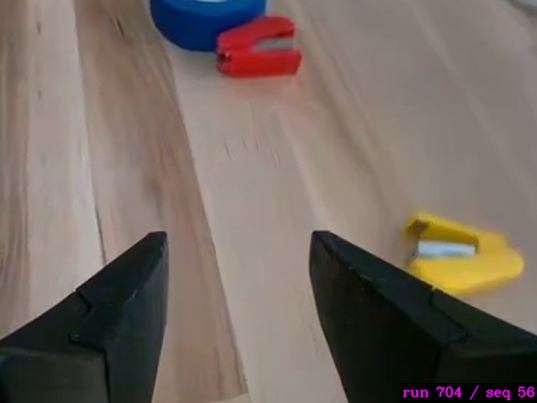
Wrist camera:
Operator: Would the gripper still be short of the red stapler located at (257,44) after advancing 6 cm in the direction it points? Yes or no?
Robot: Yes
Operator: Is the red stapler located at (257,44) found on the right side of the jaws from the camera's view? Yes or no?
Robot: Yes
